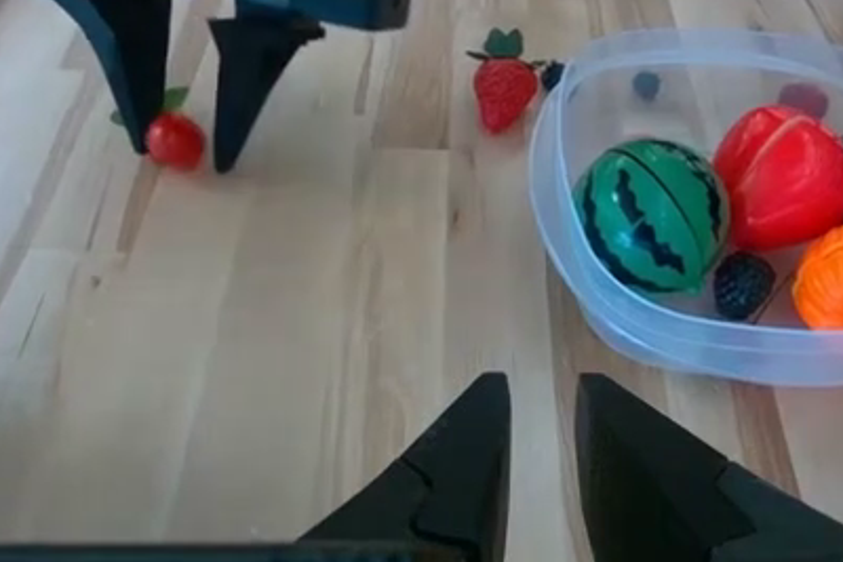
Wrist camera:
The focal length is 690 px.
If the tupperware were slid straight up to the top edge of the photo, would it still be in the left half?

no

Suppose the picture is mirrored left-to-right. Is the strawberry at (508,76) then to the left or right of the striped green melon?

right

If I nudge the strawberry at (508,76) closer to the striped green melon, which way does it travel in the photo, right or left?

right

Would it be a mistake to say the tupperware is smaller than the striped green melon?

yes

